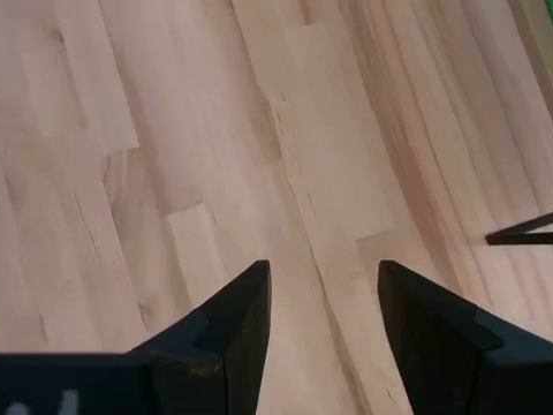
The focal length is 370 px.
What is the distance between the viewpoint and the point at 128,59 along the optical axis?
16.02 inches

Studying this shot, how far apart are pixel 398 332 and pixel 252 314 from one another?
3.8cm

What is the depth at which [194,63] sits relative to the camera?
408 mm

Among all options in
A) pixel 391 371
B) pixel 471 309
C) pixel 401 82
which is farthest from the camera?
pixel 401 82

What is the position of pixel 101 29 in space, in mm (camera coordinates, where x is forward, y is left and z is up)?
(410, 188, 192)

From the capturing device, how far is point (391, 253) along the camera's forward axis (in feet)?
1.28

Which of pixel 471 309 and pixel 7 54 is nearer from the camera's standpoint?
pixel 471 309

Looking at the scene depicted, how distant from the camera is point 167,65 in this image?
0.41 meters

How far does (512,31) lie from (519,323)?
1.091 feet

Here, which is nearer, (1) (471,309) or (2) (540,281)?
(1) (471,309)

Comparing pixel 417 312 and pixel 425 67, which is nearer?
pixel 417 312

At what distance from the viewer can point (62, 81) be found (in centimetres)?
40.3

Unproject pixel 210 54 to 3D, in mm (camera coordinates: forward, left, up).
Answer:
(409, 71, 166)

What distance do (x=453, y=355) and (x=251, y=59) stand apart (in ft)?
1.30

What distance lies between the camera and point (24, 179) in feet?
1.28

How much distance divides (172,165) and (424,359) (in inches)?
14.03

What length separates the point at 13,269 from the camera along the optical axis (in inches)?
14.99

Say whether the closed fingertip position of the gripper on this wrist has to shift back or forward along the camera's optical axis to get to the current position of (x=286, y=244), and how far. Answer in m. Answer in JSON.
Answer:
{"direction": "forward", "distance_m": 0.281}

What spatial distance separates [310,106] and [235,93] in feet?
0.27

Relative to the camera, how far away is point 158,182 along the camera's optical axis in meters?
0.39

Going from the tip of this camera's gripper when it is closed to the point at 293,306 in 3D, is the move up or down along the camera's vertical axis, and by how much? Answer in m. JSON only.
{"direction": "down", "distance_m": 0.082}

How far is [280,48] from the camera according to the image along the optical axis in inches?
16.21

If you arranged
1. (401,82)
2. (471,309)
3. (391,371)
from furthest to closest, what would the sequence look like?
(401,82) → (391,371) → (471,309)

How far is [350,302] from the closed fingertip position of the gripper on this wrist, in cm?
29.4

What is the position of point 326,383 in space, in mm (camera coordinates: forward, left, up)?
(375, -52, -179)

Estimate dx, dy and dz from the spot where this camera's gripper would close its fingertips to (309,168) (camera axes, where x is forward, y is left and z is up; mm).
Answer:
(290, -20, 60)

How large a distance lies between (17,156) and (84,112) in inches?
3.16
